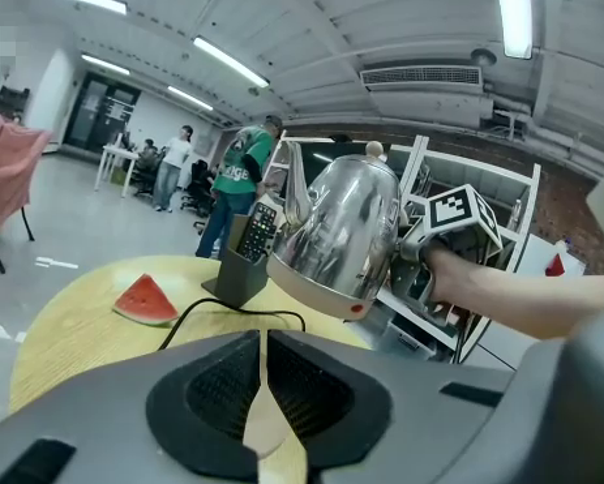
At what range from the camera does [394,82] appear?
5.528 feet

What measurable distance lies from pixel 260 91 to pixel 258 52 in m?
1.02

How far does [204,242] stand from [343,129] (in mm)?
2717

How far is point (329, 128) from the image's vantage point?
3.12 metres

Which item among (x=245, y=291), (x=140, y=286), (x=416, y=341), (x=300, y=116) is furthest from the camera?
(x=300, y=116)

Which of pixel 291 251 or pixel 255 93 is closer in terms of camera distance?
pixel 291 251

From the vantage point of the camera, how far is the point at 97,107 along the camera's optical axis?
264.8cm

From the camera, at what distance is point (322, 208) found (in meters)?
0.23

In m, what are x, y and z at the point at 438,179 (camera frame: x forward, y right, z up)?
(1.928, 1.496, 0.645)

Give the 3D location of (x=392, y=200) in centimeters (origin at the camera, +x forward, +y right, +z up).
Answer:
(24.1, 11.4, 5.1)

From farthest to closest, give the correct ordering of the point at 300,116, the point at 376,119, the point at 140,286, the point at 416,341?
the point at 300,116 → the point at 376,119 → the point at 416,341 → the point at 140,286

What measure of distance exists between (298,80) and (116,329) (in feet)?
12.17

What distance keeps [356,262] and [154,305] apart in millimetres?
259

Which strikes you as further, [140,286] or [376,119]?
[376,119]

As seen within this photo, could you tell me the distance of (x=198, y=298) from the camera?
32.0cm

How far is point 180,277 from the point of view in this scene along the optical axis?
0.34 meters

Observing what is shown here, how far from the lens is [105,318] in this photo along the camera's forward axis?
0.537 ft

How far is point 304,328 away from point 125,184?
12.408ft

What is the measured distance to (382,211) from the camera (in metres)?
0.23

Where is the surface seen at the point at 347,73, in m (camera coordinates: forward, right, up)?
(2.169, 0.714, 2.231)

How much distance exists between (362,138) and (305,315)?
115.54 inches

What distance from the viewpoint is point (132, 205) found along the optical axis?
2.35m
